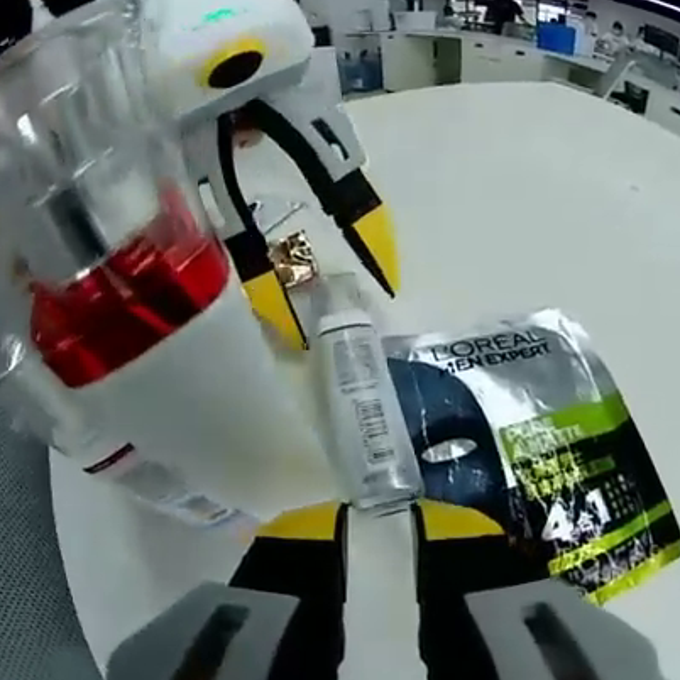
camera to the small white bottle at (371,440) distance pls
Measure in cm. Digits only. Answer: 13.1
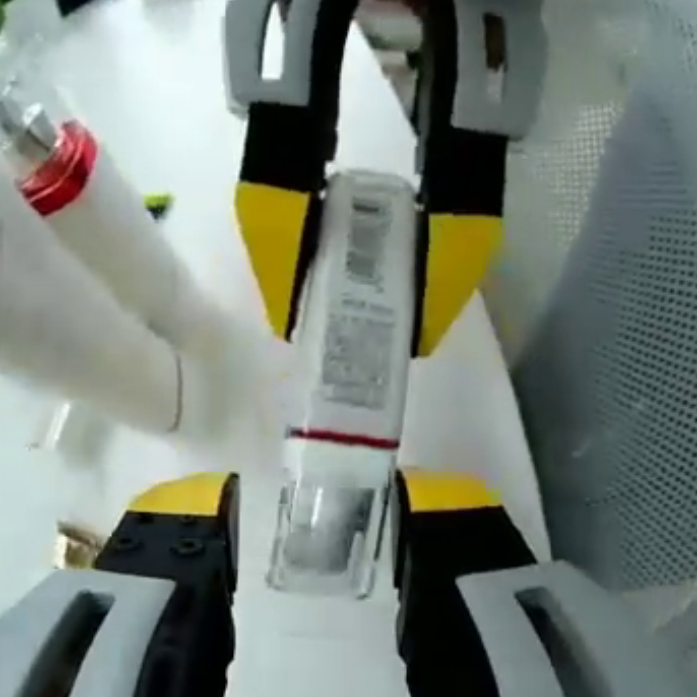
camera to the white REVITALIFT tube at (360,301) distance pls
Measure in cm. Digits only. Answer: 10.7
